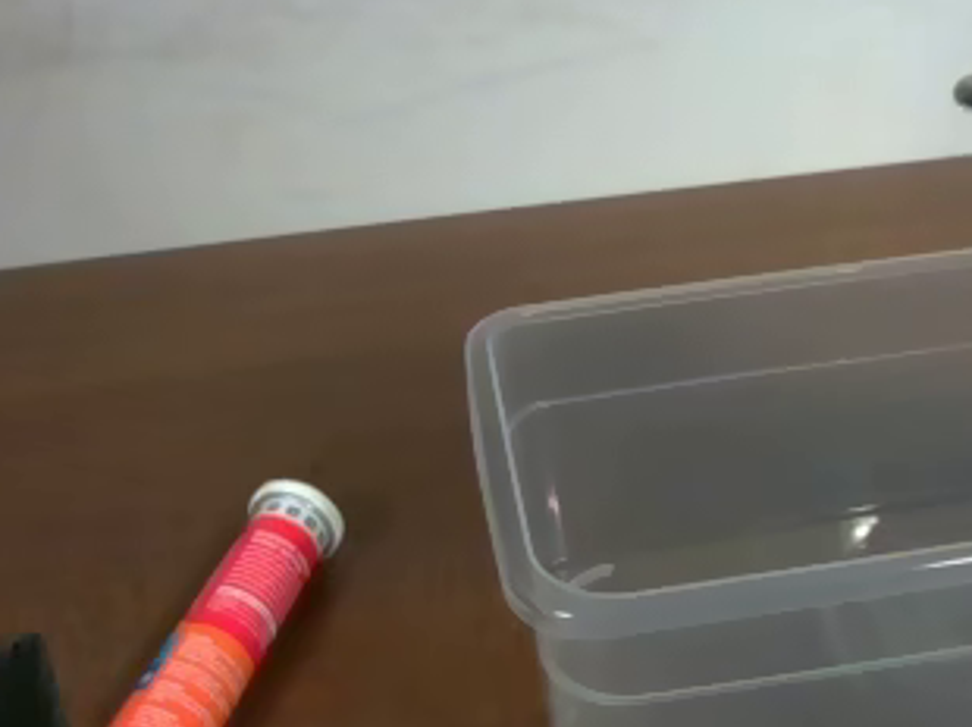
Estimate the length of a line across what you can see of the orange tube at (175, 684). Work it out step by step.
Real size ≈ 2.7 cm
Opposite edges: (147, 668), (228, 716)
Size in pixels = √((228 − 147)² + (716 − 668)²) = 94 px
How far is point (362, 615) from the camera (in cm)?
34.3
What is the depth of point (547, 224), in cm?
61.8
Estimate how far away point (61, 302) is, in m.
0.560
